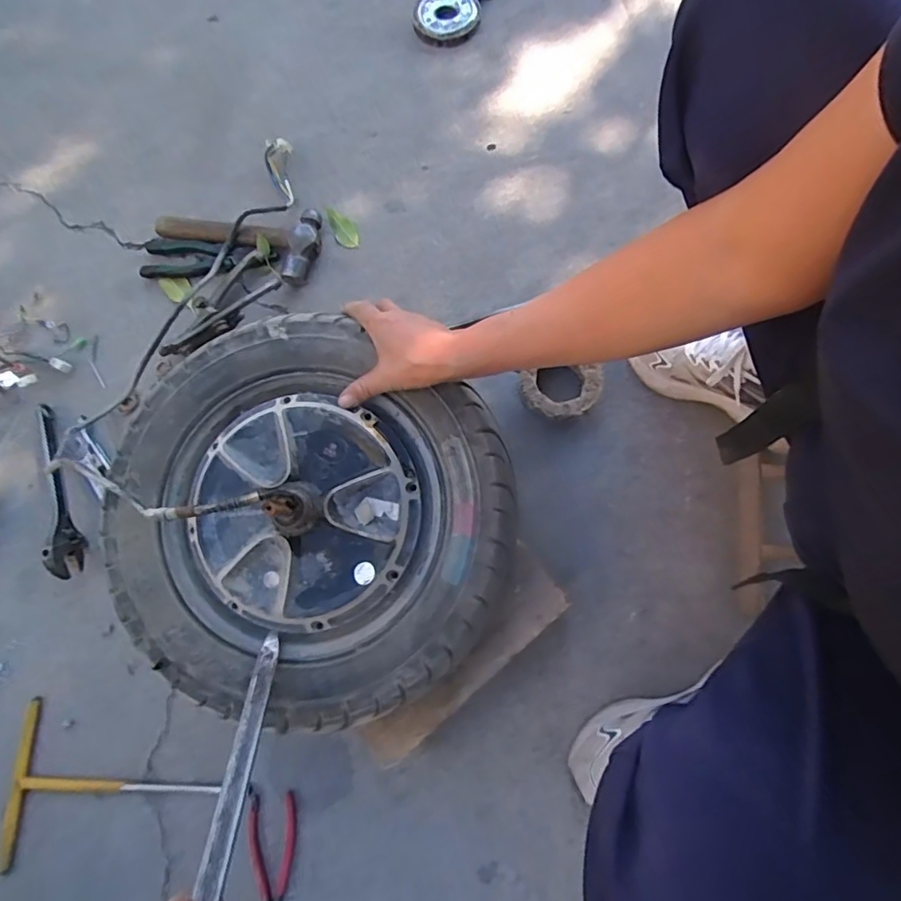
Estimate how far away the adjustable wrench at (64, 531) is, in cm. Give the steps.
Opposite edges: (50, 407), (57, 578)
Real size across the line of sight ≈ 21.8 cm
Apparent size = √((57 - 50)² + (578 - 407)²) = 171 px
Focal length ≈ 530 px
Depth = focal length · real size / apparent size = 530 · 21.8 / 171 = 67.6 cm
